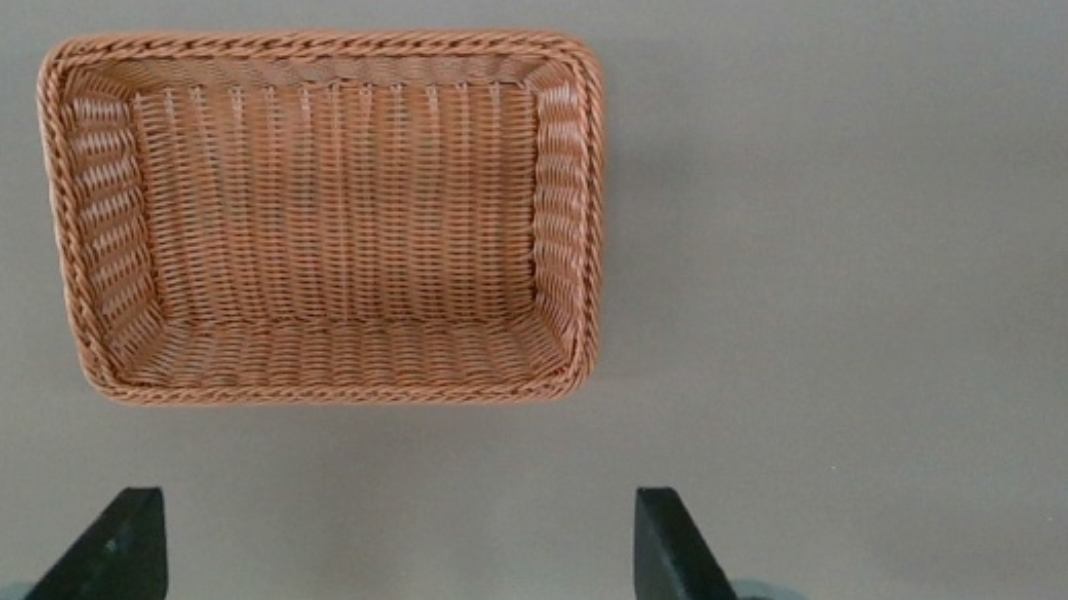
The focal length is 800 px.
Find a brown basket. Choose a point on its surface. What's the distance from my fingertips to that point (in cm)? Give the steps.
Where the fingertips would meet: pixel (402, 505), depth ≈ 16.4 cm
Brown basket: pixel (325, 48), depth ≈ 47.4 cm
Ahead = object depth - fingertip depth = 47.4 - 16.4 = 31.0 cm
Right of the fingertips ≈ -6.5 cm
Down from the fingertips ≈ -15.5 cm
Straight-line distance = √(ahead² + right² + down²) = √(31.0² + (-6.5)² + (-15.5)²) = 35.3 cm
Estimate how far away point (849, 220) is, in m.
0.568
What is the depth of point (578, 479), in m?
0.620
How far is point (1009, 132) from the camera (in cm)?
55.2
